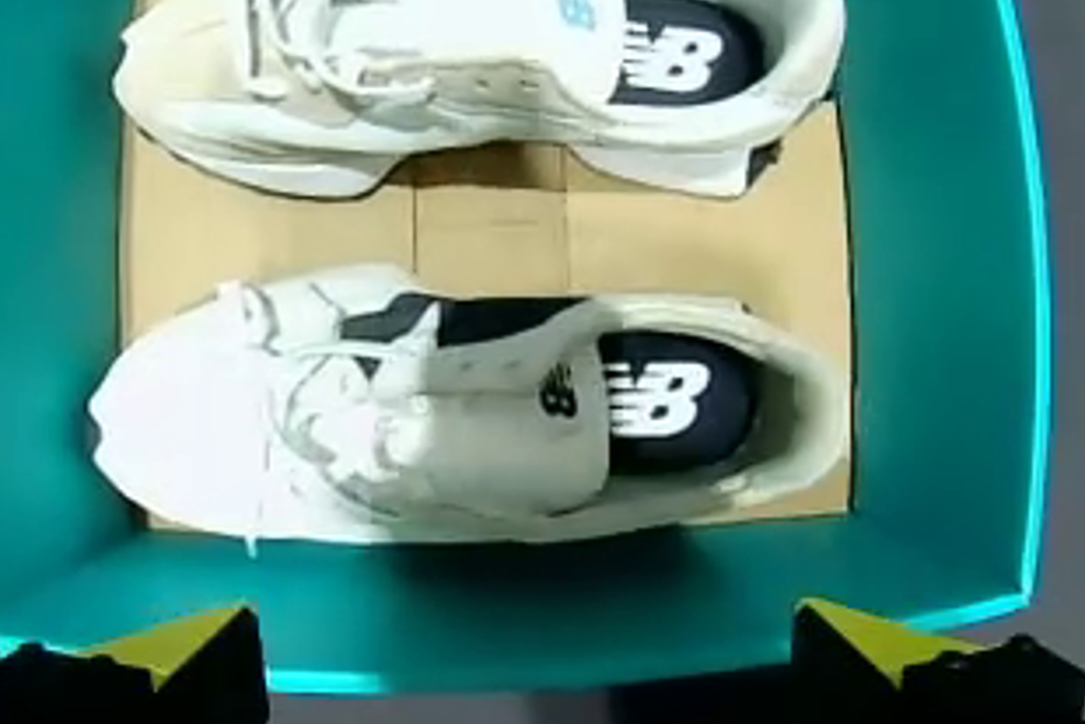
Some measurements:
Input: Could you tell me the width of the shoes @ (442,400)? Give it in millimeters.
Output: 84 millimeters
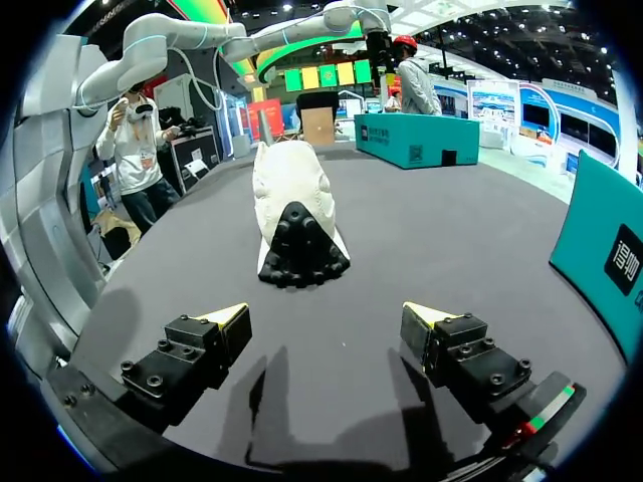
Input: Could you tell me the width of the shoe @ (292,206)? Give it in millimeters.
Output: 69 millimeters
